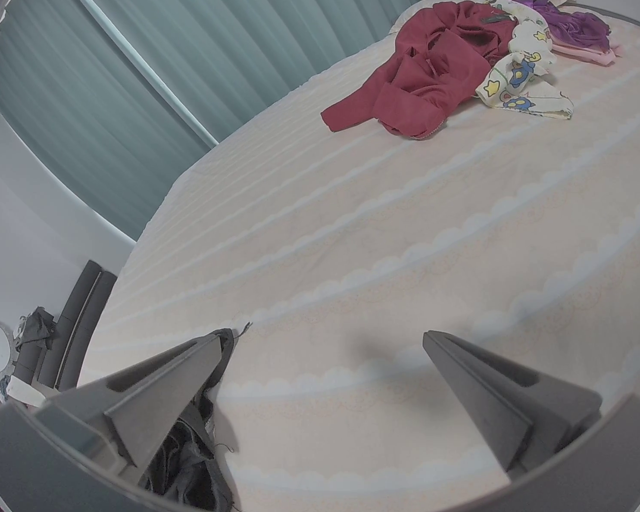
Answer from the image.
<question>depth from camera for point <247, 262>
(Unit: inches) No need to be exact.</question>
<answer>Point <247, 262> sits about 12 in away.</answer>
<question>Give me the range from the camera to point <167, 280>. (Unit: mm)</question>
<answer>Maybe 428 mm.</answer>
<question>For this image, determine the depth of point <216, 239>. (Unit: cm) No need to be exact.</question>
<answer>About 40 cm from the camera.</answer>
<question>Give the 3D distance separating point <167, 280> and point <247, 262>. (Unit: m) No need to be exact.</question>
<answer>Approximately 0.27 m.</answer>
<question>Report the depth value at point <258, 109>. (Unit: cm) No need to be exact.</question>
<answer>About 124 cm from the camera.</answer>
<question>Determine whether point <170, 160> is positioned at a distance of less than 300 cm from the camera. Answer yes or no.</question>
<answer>Yes</answer>
